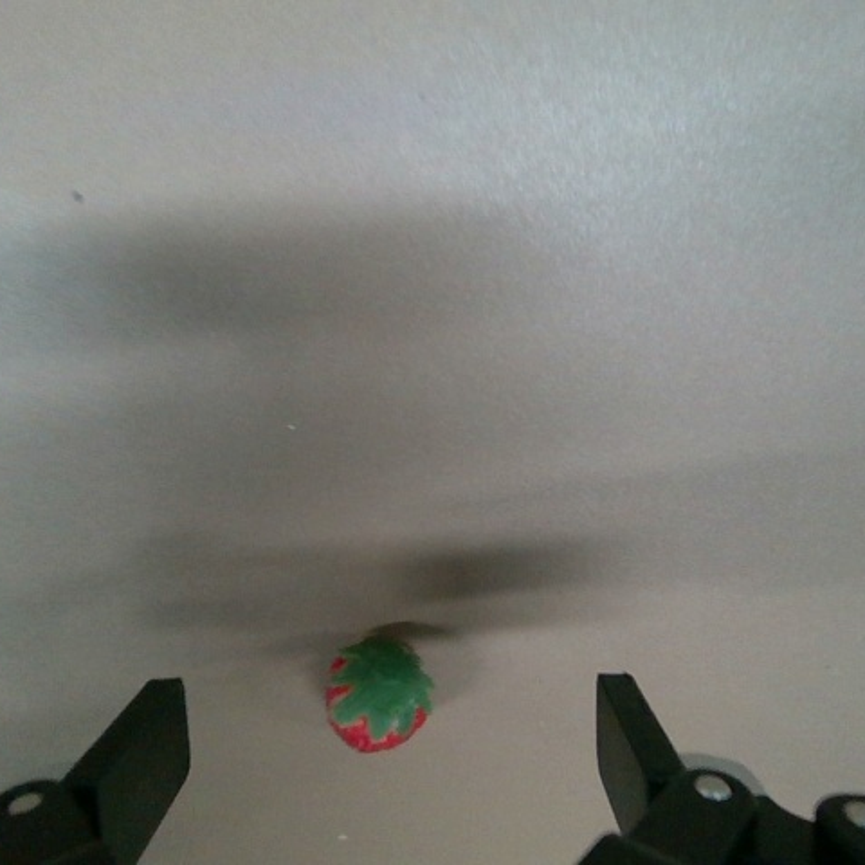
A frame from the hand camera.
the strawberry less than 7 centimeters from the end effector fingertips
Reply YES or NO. YES
